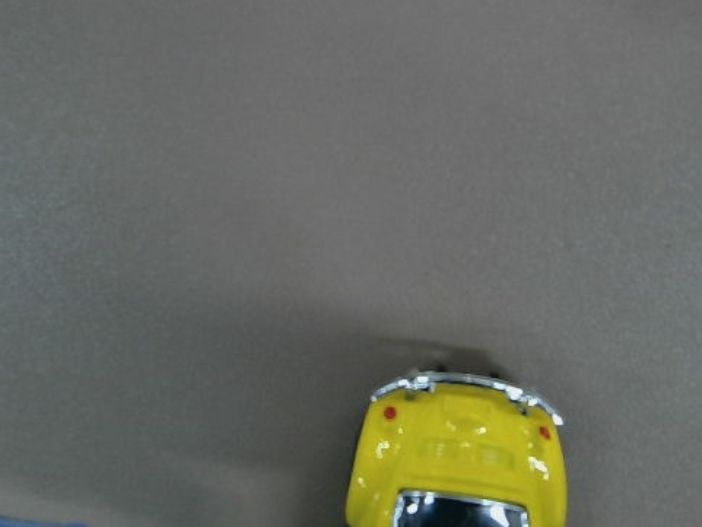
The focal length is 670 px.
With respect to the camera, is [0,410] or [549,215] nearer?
[549,215]

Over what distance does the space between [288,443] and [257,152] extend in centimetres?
7.1

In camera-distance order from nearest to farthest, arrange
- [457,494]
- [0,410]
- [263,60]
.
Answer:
[457,494] < [263,60] < [0,410]

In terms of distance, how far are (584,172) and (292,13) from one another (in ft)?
0.24

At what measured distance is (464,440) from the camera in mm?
137

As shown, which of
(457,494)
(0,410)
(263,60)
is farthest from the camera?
(0,410)

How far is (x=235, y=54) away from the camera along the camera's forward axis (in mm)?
154

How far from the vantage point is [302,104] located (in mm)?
153

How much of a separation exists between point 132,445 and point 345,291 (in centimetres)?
6.9

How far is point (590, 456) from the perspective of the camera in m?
0.16

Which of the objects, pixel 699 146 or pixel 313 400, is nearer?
pixel 699 146

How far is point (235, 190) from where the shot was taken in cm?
15.9

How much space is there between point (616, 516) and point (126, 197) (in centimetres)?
14.0

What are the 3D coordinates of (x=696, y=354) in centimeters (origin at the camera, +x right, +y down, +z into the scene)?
(7.9, 2.1, 15.2)

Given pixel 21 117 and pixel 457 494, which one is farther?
pixel 21 117

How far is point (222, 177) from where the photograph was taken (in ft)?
0.52

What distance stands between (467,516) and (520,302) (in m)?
0.05

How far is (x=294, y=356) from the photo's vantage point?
164 mm

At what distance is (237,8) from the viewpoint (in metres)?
0.15

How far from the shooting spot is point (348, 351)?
162 mm

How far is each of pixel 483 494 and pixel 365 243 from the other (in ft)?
0.20

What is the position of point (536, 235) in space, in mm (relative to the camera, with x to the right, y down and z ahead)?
(42, -6, 152)

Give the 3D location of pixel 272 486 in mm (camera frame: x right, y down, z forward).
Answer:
(-20, 56, 170)
